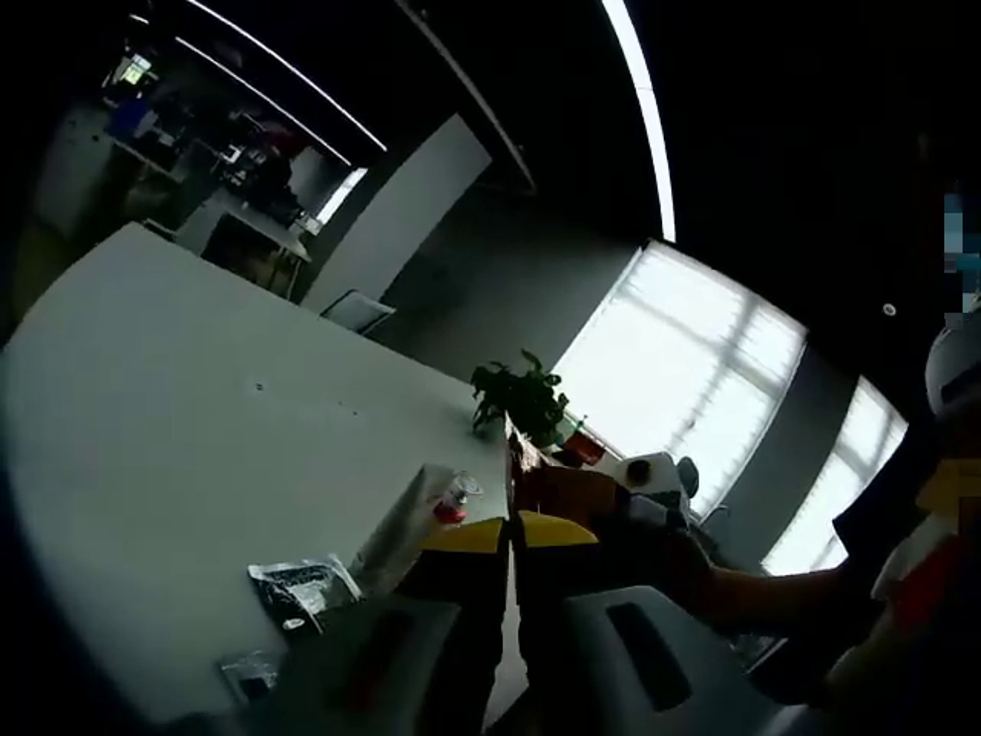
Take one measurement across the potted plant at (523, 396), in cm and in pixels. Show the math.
Physical size ≈ 36.6 cm
Opposite edges: (470, 382), (565, 407)
Size in the image = √((565 - 470)² + (407 - 382)²) = 98 px
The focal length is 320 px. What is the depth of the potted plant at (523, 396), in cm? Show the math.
Depth = focal length × physical size / size in the image = 320 × 36.6 / 98 = 119.5 cm
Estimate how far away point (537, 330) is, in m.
2.89
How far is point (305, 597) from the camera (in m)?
0.21
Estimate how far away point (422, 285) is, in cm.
356.6
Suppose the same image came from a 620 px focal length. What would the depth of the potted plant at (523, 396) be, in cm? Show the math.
Depth = focal length × physical size / size in the image = 620 × 36.6 / 98 = 231.6 cm
